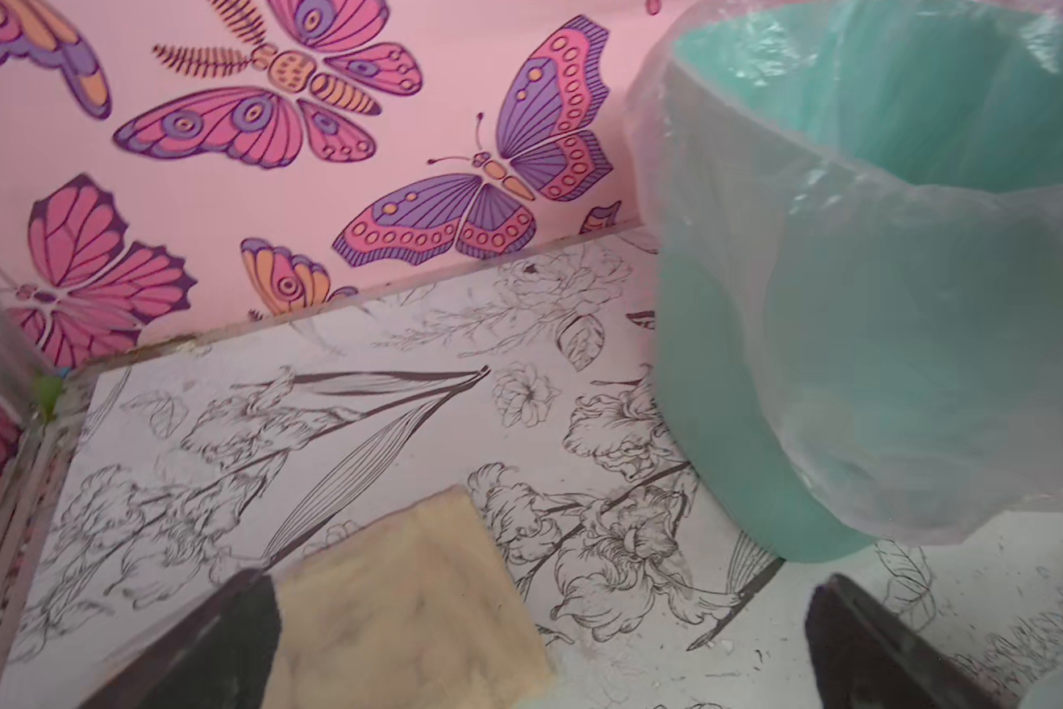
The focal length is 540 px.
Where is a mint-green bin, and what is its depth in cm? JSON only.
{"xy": [986, 213], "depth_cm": 15.7}
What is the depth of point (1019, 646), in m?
0.31
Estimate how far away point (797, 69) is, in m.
0.32
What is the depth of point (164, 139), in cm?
44.5
